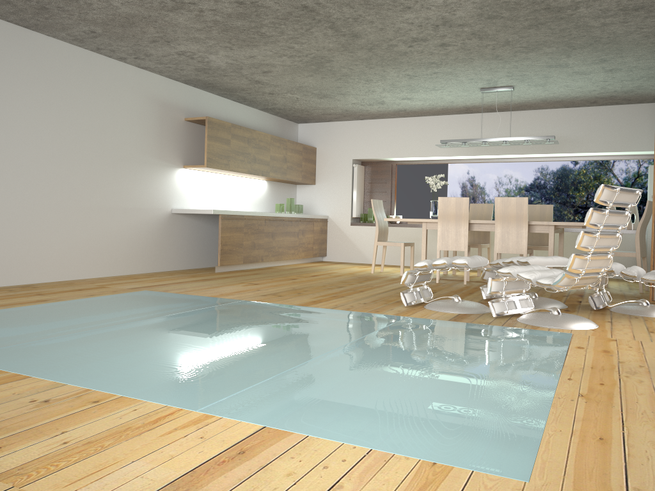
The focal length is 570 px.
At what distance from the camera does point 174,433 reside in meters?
1.78

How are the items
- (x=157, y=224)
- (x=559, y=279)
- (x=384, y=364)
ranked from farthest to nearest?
1. (x=157, y=224)
2. (x=559, y=279)
3. (x=384, y=364)

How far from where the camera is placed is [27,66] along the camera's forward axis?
543cm

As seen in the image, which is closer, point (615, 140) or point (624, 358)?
point (624, 358)

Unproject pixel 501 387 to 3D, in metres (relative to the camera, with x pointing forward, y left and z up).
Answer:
(2.39, -0.73, -0.67)

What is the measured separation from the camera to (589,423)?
6.48 feet

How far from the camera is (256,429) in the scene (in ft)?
6.00

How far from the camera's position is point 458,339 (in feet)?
11.1

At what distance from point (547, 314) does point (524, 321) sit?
0.18 meters

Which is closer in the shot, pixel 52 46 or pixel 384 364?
pixel 384 364

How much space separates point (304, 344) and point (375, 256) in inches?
185

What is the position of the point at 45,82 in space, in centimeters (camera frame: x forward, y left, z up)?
(561, 279, 145)

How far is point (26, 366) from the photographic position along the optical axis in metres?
2.52

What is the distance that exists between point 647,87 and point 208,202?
230 inches

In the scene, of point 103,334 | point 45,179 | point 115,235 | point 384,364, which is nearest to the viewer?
point 384,364

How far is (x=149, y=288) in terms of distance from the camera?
5.46m

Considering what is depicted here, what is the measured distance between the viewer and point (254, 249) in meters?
7.91

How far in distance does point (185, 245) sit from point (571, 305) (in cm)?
480

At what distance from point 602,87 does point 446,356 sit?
554 centimetres

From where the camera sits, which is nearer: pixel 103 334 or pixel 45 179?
pixel 103 334

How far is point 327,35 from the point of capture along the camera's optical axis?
537 centimetres

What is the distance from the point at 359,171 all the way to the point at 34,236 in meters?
5.60

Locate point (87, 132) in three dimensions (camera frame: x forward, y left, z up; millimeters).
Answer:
(6080, 2569, 1028)
